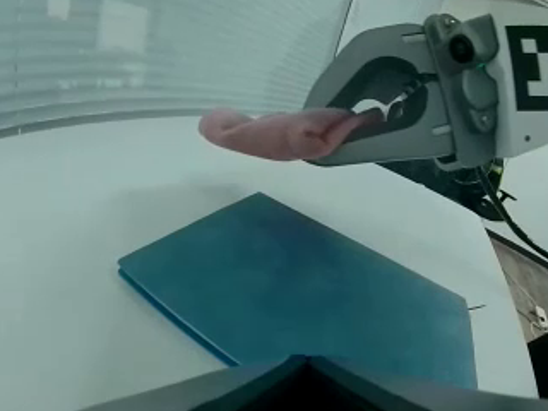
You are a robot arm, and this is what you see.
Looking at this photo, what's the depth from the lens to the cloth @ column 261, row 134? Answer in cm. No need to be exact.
The camera is 14 cm from the cloth @ column 261, row 134.

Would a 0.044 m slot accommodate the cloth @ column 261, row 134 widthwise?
Yes.

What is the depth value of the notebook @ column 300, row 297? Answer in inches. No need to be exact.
It's 6 in away.

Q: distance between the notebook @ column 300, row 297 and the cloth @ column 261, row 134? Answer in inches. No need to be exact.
4 in or so.

